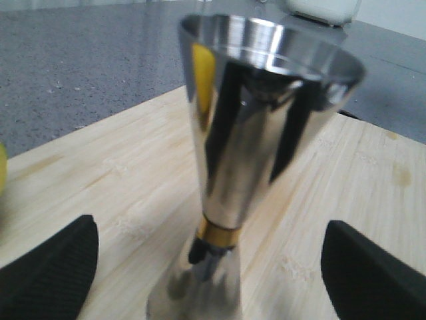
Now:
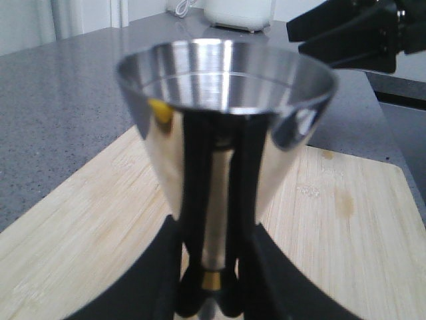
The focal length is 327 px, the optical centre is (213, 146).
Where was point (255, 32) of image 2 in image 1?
[334, 26]
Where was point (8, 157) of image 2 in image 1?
[101, 79]
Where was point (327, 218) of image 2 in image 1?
[381, 182]
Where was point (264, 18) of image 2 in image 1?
[347, 13]
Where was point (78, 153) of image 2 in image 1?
[157, 88]
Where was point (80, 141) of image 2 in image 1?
[160, 80]
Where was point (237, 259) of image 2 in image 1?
on the gripper
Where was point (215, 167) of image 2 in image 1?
moved
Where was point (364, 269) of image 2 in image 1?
[411, 227]
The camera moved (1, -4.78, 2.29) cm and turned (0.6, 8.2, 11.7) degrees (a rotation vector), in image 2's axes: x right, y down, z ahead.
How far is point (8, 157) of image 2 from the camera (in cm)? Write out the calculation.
In image 1: (101, 79)
Lens distortion: small
Corrected for the turn = (101, 79) rotated by (-0.6, -8.2, -11.7) degrees = (34, 109)
Disparity in y = 109 - 157 = -48 px
Pixels from centre = 109 - 146 = -37 px
Depth = (focal length × move down - pixels from centre × move ahead) / disparity = (327 × (-4.78) - (-37) × 2.29) / (-48) = (-1563.06 - (-84.73)) / (-48) = -1478.33 / (-48) = 30.8 cm
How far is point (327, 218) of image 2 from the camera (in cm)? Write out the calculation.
In image 1: (381, 182)
Lens distortion: small
Corrected for the turn = (381, 182) rotated by (-0.6, -8.2, -11.7) degrees = (330, 155)
Disparity in y = 155 - 218 = -63 px
Pixels from centre = 155 - 146 = 9 px
Depth = (focal length × move down - pixels from centre × move ahead) / disparity = (327 × (-4.78) - 9 × 2.29) / (-63) = (-1563.06 - 20.61) / (-63) = -1583.67 / (-63) = 25.1 cm
